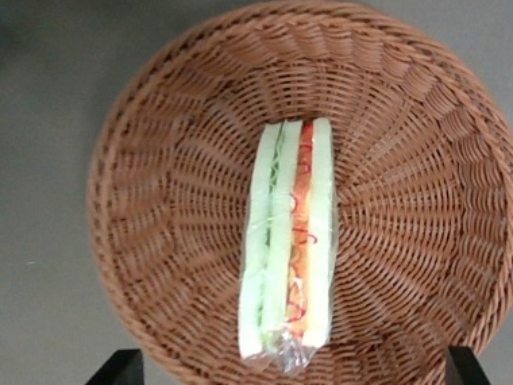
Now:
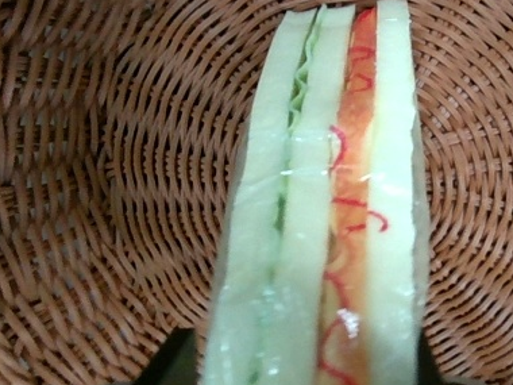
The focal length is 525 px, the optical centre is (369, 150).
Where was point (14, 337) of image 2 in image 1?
[130, 298]
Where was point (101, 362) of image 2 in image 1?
[173, 313]
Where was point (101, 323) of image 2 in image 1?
[172, 292]
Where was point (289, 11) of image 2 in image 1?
[268, 123]
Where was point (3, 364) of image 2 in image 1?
[127, 313]
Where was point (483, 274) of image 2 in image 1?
[384, 262]
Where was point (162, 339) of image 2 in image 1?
[205, 301]
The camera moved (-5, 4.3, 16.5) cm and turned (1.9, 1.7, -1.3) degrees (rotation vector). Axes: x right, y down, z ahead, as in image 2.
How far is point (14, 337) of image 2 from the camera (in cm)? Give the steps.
Match in image 1: (130, 298)
Lens distortion: small
Corrected for the turn = (130, 298) rotated by (-1.9, -1.7, 1.3) degrees = (105, 313)
Parallax in x = 105 − 14 = 91 px
Pixels from centre = 105 − 369 = -264 px
Depth = (focal length × move right − pixels from centre × move ahead) / parallax = (525 × (-5) − (-264) × 16.5) / 91 = (-2625 − (-4356)) / 91 = 1731 / 91 = 19.0 cm
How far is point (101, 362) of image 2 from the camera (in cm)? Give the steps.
Match in image 1: (173, 313)
Lens distortion: small
Corrected for the turn = (173, 313) rotated by (-1.9, -1.7, 1.3) degrees = (149, 330)
Parallax in x = 149 − 101 = 48 px
Pixels from centre = 149 − 369 = -220 px
Depth = (focal length × move right − pixels from centre × move ahead) / parallax = (525 × (-5) − (-220) × 16.5) / 48 = (-2625 − (-3630)) / 48 = 1005 / 48 = 20.9 cm
